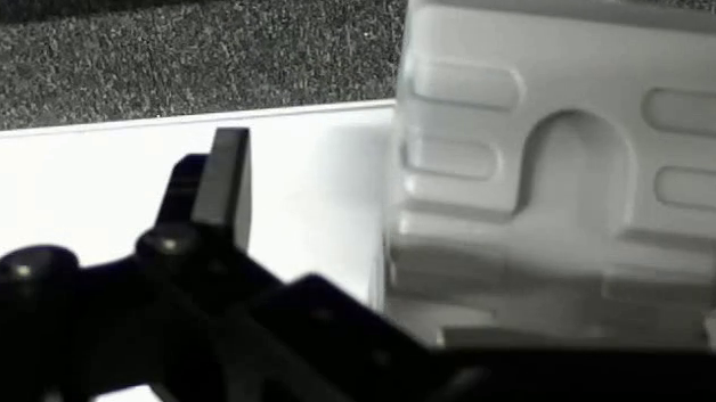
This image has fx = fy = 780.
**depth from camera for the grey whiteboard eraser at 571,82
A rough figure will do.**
14 centimetres

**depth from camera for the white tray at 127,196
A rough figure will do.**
22 centimetres

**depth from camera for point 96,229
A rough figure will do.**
22 centimetres

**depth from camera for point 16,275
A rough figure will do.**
11 centimetres

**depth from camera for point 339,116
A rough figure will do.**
21 centimetres

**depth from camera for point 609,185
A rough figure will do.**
14 centimetres

